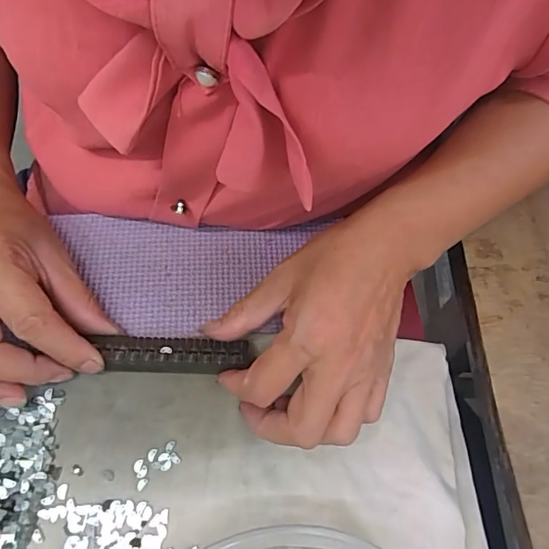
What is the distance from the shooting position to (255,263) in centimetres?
30.7

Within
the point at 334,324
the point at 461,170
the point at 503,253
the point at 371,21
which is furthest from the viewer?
the point at 503,253

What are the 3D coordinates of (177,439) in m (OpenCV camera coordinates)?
(-0.052, 0.090, 0.253)

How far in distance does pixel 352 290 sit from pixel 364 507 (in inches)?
4.35

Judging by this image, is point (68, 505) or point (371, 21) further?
point (68, 505)

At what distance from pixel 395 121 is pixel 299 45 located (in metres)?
0.056

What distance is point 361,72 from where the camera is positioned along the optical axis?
188 millimetres

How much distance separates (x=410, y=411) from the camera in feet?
0.890

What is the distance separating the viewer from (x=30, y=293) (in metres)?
0.227

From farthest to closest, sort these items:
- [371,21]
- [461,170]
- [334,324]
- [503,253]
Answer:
[503,253] > [461,170] > [334,324] > [371,21]

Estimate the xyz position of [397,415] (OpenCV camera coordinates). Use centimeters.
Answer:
(7.0, 8.1, 26.7)

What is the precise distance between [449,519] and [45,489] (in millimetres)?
207

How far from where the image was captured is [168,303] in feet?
0.955

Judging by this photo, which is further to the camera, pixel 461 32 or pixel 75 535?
pixel 75 535

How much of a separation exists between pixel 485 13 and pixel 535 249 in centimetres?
16.8

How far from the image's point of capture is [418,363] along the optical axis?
283mm

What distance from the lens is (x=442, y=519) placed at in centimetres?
24.2

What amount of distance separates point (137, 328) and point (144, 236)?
2.52 inches

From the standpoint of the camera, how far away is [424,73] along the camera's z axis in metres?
0.192

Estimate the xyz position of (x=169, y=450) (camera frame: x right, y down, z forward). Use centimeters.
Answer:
(-5.6, 9.4, 25.0)

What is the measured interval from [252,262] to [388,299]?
98mm

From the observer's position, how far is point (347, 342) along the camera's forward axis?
22.7 centimetres

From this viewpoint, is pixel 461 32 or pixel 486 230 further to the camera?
pixel 486 230
